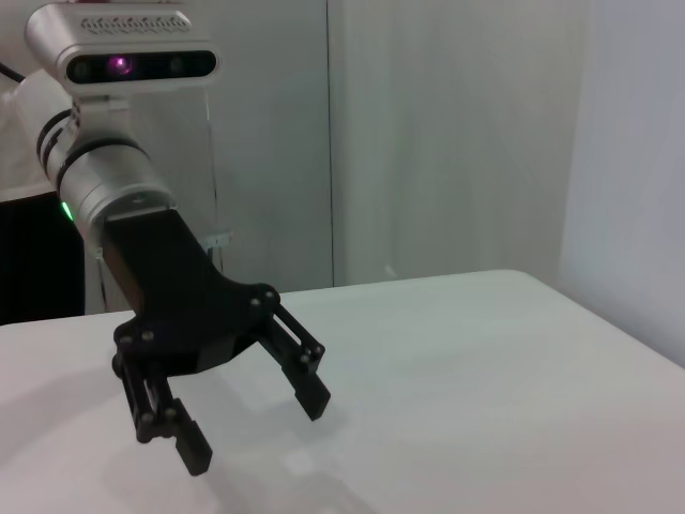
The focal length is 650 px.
<question>In this image, is the spot at pixel (514, 206) over 50 cm away from the camera?</question>
<answer>yes</answer>
<question>Looking at this photo, is the spot at pixel (69, 367) or the spot at pixel (231, 168) farther from where the picture was taken?</question>
<answer>the spot at pixel (231, 168)</answer>
<question>how far apart the spot at pixel (231, 168) and the spot at pixel (514, 206)
Measure in centimetres.</question>
<answer>76.5 cm</answer>
<question>Let me know the depth of the spot at pixel (427, 106). Measure in centimetres.</question>
<answer>104.3 cm</answer>
